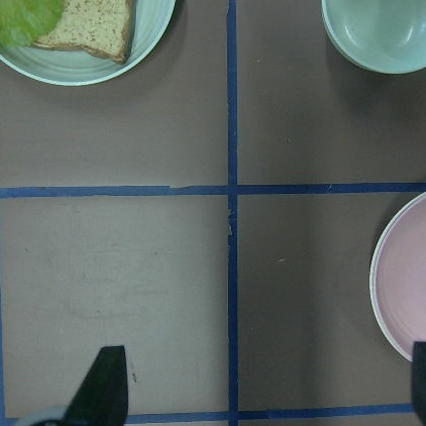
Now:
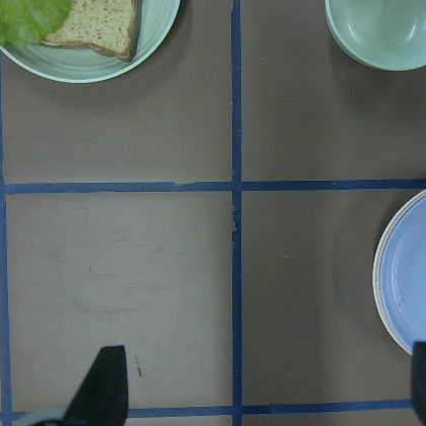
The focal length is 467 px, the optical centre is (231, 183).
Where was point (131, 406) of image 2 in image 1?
[129, 409]
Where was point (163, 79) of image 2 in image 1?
[157, 81]
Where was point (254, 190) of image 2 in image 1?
[251, 194]
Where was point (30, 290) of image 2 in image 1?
[24, 295]
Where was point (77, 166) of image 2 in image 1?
[70, 169]
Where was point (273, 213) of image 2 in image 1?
[269, 217]
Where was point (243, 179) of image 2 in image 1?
[239, 182]
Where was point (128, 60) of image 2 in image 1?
[122, 62]
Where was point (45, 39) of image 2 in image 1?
[38, 41]
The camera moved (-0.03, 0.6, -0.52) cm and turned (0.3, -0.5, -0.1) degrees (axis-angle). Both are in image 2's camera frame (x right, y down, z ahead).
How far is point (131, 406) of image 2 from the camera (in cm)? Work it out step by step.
In image 1: (129, 409)
Lens distortion: small
Corrected for the turn = (129, 409) rotated by (-0.3, 0.5, 0.1) degrees = (133, 411)
Disparity in y = 411 - 406 = 5 px, too small to triangulate
Depth by eye: about 49.3 cm
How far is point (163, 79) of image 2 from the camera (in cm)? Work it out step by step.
In image 1: (157, 81)
Lens distortion: small
Corrected for the turn = (157, 81) rotated by (-0.3, 0.5, 0.1) degrees = (161, 84)
Disparity in y = 84 - 79 = 5 px, too small to triangulate
Depth by eye: about 47.7 cm
